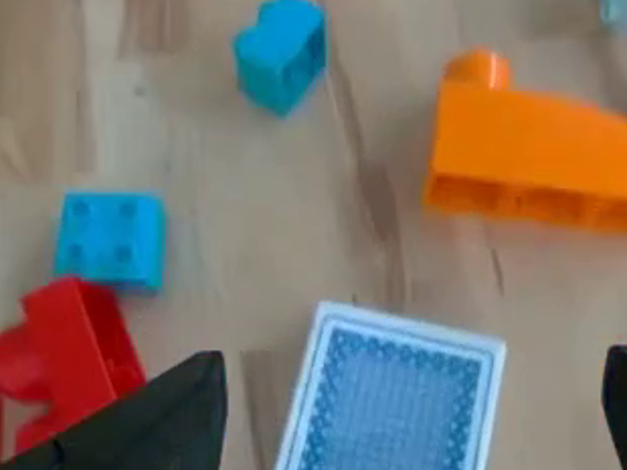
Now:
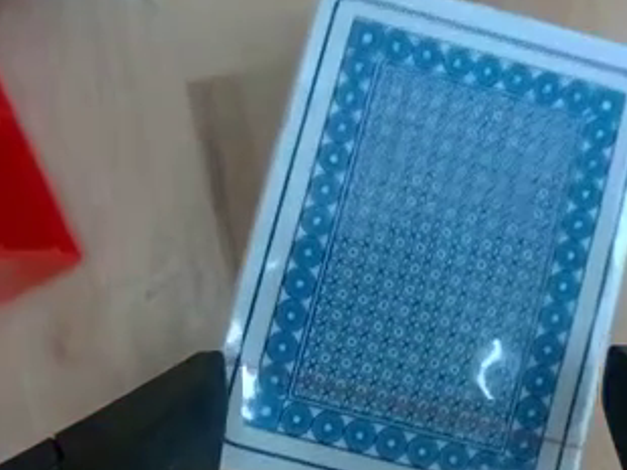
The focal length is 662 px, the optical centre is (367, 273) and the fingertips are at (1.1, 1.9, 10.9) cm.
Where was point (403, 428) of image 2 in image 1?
out of view
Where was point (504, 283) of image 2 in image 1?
out of view
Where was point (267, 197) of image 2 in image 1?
[289, 426]
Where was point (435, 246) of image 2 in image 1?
[380, 451]
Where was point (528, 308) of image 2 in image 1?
out of view
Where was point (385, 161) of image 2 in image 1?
[351, 405]
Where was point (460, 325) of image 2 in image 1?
out of view
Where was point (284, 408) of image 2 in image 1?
out of view
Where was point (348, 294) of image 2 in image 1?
out of view
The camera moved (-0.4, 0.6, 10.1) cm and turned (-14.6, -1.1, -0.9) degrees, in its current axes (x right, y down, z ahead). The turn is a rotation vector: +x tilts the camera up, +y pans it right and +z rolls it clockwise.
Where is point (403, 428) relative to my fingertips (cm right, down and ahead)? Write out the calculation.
In image 1: out of view, so can't triangulate
Depth ~ 11.2 cm
Right of the camera = (x - centre x) * depth / focal length = (403 - 367) * 11.2 / 662 = 0.6 cm
Down from the camera = (y - centre y) * depth / focal length = (428 - 273) * 11.2 / 662 = 2.6 cm
Offset = (right, down, depth) - fingertips = (0.6, 2.6, 11.2) - (1.1, 1.9, 10.9) = (-0.5, 0.7, 0.3) cm
Between the fingers? yes
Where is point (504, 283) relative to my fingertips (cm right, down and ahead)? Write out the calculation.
In image 1: out of view, so can't triangulate
Depth ~ 11.5 cm
Right of the camera = (x - centre x) * depth / focal length = (504 - 367) * 11.5 / 662 = 2.4 cm
Down from the camera = (y - centre y) * depth / focal length = (283 - 273) * 11.5 / 662 = 0.2 cm
Offset = (right, down, depth) - fingertips = (2.4, 0.2, 11.5) - (1.1, 1.9, 10.9) = (1.3, -1.7, 0.6) cm
Between the fingers? maybe
